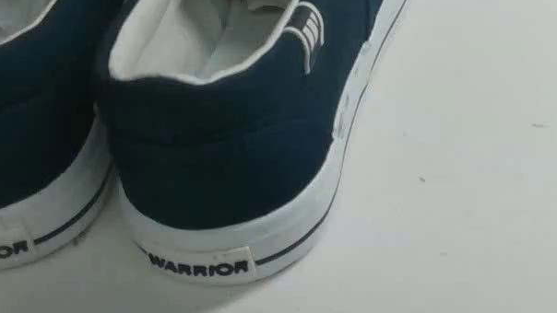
### How far back from the lens is the point at (x=520, y=180)? Use millimetres. Just the number.
288

### So how far away from us is the point at (x=371, y=303) in this picture? Use millimetres. Just the number.
259

### For the point at (x=458, y=52) and the point at (x=44, y=160), which is farther from the camera?
point at (x=458, y=52)

### Which is closer: the point at (x=301, y=148), the point at (x=344, y=134)?
point at (x=301, y=148)

### How far apart, point to point, are the point at (x=520, y=180) and the point at (x=44, y=160)? Use millimetres. Just the number.
158

### How far away from the viewer does the point at (x=329, y=200) sit? Use millimetres. Just the number.
277

### what is distance between the point at (x=329, y=200) and the point at (x=344, y=134)
Use millimetres. Just the number.
31

### From the point at (x=371, y=303), how far is the point at (x=301, y=148)? Use millimetres. Just the number.
53

